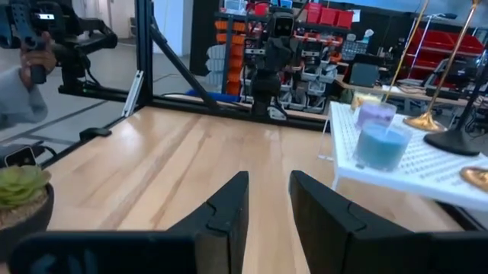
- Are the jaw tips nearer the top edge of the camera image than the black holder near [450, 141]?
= no
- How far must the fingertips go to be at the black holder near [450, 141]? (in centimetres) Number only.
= 38.2
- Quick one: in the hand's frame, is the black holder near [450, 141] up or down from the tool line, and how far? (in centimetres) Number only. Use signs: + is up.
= -7.4
